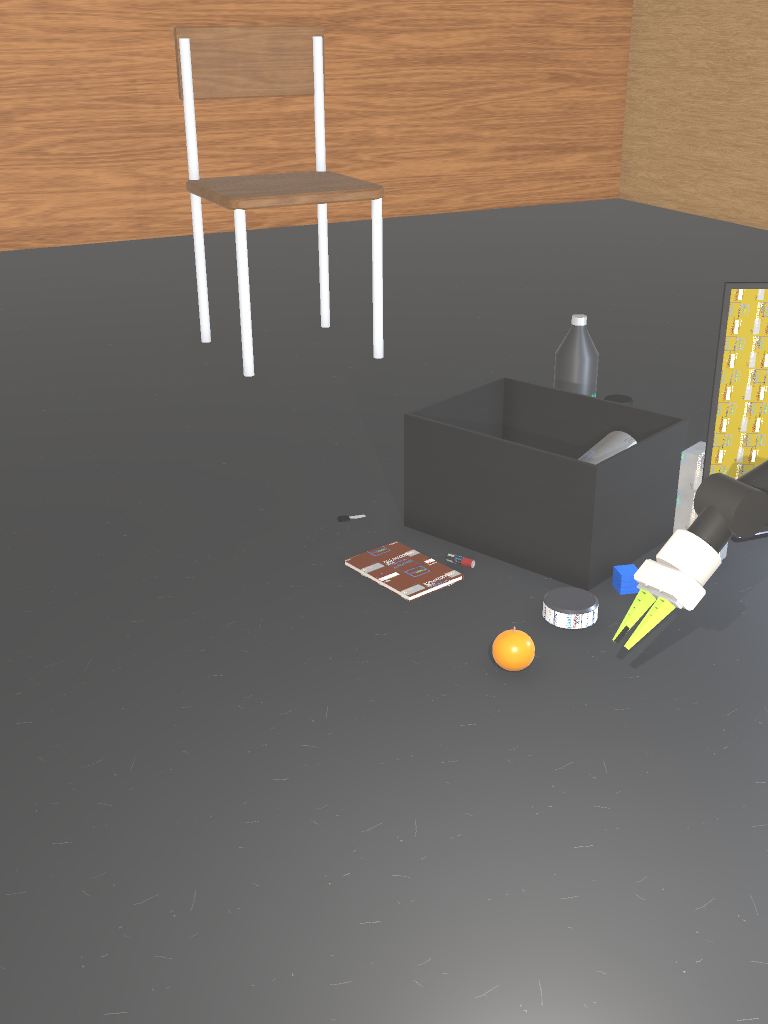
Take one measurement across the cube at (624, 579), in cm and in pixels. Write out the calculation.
True size ≈ 4.7 cm
Opposite edges: (623, 565), (626, 593)
Apparent size = √((626 − 623)² + (593 − 565)²) = 28 px
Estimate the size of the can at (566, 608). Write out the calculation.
True size ≈ 8.2 cm
Opposite edges: (543, 608), (597, 608)
Apparent size = 597 − 543 = 54 px
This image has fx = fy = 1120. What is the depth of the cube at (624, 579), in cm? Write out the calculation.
Distance = focal length × true size / apparent size = 1120 × 4.7 / 28 = 188.0 cm
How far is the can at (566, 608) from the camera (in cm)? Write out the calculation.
Distance = focal length × true size / apparent size = 1120 × 8.2 / 54 = 170.1 cm
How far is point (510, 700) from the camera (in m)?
1.55
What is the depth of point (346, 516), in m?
2.12
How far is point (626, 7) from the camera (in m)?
5.43
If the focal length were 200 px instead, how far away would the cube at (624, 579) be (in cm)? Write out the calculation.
Distance = focal length × true size / apparent size = 200 × 4.7 / 28 = 33.6 cm
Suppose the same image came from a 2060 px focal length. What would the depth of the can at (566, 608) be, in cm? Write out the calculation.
Distance = focal length × true size / apparent size = 2060 × 8.2 / 54 = 312.8 cm
